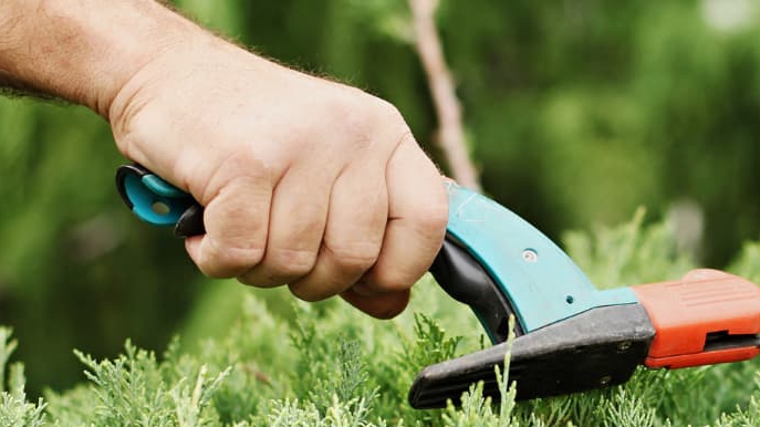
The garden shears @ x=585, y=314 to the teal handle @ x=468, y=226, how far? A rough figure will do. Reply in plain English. 5 cm or so.
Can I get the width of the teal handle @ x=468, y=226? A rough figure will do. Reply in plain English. Roughly 3 cm.
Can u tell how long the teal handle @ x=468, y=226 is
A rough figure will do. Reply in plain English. 19 cm or so.
